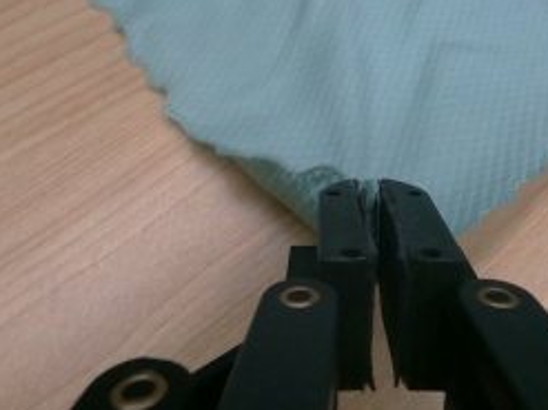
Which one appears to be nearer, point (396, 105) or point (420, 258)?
point (420, 258)

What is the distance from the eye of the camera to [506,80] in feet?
0.469

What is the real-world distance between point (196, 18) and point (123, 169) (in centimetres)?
5.7

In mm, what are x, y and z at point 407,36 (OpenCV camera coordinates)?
(43, -55, 152)

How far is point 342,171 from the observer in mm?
121

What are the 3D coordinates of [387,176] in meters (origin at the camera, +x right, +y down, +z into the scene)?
(0.029, -0.007, 0.120)

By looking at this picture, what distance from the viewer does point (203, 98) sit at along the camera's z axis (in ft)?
0.481

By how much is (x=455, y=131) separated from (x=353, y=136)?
0.029 m

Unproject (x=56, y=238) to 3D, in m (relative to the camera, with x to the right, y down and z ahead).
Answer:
(-0.056, 0.009, 0.132)

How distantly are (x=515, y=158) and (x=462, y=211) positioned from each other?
1.25 inches

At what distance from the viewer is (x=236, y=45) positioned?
154 millimetres

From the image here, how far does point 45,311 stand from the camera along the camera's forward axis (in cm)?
12.4

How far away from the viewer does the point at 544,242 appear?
0.403ft

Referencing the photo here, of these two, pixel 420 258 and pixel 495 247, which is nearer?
pixel 420 258

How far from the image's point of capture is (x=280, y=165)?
130mm

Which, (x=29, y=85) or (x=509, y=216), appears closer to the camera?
(x=509, y=216)

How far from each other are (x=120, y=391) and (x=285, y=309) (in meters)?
0.023

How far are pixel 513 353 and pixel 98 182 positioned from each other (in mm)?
114

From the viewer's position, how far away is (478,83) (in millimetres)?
142

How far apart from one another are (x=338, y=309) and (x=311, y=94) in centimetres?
9.0

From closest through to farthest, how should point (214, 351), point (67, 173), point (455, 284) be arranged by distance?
1. point (455, 284)
2. point (214, 351)
3. point (67, 173)

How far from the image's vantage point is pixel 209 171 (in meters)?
0.137

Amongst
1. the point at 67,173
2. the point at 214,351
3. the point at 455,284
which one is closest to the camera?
the point at 455,284
